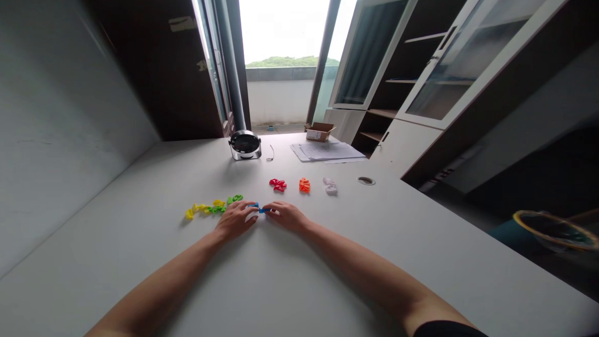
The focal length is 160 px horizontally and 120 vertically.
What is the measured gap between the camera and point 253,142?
0.729 meters

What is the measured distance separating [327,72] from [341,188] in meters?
1.988

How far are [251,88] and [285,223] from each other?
2.904m

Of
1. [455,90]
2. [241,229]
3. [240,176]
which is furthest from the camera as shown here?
[455,90]

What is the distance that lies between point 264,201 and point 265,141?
608 mm

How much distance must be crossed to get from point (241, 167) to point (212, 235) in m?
0.441

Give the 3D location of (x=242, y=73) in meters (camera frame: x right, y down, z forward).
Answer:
(-0.589, -1.306, 1.575)

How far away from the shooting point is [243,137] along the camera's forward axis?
2.338 ft

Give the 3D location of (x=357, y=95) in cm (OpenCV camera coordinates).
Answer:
(61.4, -109.0, 203.0)

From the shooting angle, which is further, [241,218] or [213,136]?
[213,136]

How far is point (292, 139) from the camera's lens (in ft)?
3.507

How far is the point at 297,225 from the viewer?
421 mm

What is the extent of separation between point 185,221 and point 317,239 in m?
0.396

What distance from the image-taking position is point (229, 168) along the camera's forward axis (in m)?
0.704

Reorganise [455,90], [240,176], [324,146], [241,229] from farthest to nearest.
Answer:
[455,90], [324,146], [240,176], [241,229]

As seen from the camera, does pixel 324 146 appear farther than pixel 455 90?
No

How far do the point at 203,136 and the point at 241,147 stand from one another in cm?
53.4

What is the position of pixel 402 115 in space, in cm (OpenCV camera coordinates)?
(85.1, -60.9, 163.6)

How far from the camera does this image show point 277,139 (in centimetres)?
105.1

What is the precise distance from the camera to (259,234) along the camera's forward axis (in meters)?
0.420

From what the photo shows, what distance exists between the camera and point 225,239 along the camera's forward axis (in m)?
0.360

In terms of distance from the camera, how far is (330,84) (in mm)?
1978
